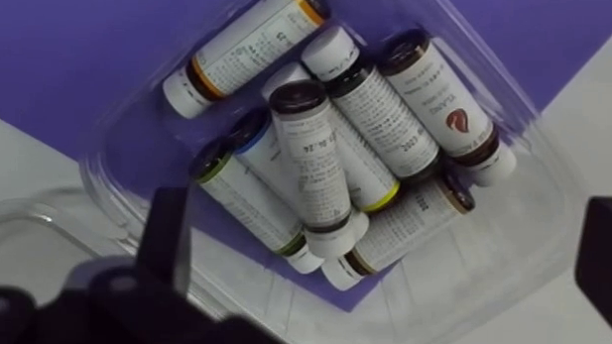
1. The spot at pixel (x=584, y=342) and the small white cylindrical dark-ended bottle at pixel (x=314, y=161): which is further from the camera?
spot at pixel (x=584, y=342)
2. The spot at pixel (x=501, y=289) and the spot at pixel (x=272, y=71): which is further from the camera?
spot at pixel (x=501, y=289)
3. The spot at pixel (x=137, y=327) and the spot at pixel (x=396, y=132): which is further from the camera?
spot at pixel (x=396, y=132)
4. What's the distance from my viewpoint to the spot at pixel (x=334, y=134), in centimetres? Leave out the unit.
30.3
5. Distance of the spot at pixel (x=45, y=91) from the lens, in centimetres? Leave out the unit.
33.3
